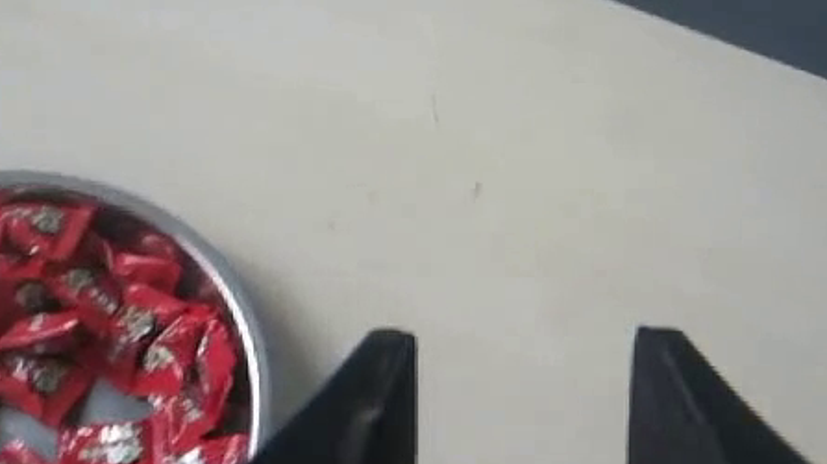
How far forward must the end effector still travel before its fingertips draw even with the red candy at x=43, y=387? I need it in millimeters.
About 231 mm, forward only.

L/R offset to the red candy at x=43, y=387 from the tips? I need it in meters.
Best guess: 0.204 m left.

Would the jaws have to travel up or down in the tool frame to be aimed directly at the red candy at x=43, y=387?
The gripper should go down.

